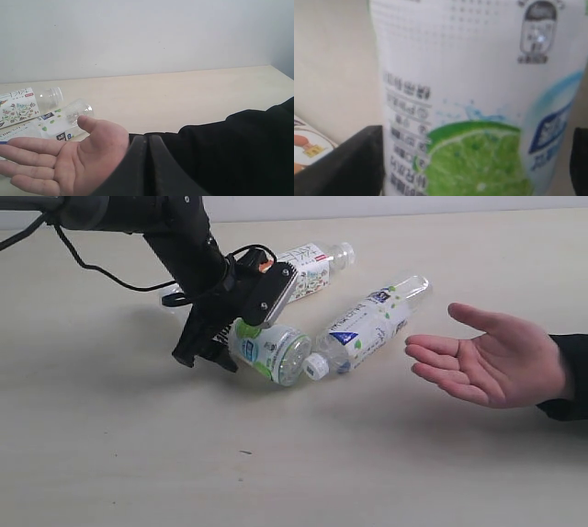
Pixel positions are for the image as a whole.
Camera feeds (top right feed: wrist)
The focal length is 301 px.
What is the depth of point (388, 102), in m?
0.082
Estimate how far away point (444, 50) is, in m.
0.067
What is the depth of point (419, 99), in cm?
7.4
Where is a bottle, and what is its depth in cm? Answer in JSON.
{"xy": [486, 88], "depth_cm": 6.9}
